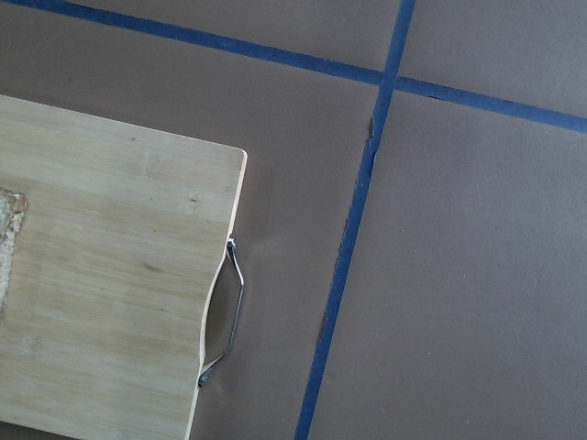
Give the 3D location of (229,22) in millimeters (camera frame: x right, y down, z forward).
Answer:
(-48, -145, 314)

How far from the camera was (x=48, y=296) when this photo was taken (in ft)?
1.03

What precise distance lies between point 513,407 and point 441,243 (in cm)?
14.0

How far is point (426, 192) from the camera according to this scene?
0.32 m

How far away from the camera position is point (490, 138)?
31.5 cm

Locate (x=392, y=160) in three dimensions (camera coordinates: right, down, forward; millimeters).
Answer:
(73, -43, 317)

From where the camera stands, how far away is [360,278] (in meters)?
0.32

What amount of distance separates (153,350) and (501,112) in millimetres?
313

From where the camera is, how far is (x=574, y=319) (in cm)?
32.2

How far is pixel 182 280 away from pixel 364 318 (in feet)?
0.46

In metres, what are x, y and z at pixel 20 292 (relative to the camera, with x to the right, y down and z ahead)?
(-0.204, 0.055, 0.315)

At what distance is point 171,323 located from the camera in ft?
1.04

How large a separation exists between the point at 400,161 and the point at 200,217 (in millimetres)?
154

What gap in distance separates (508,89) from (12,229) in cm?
38.0

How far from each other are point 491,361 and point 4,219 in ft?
1.25

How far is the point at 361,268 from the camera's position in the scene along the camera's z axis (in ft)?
1.06

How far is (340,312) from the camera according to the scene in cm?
32.5

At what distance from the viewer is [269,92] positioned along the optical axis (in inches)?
12.45
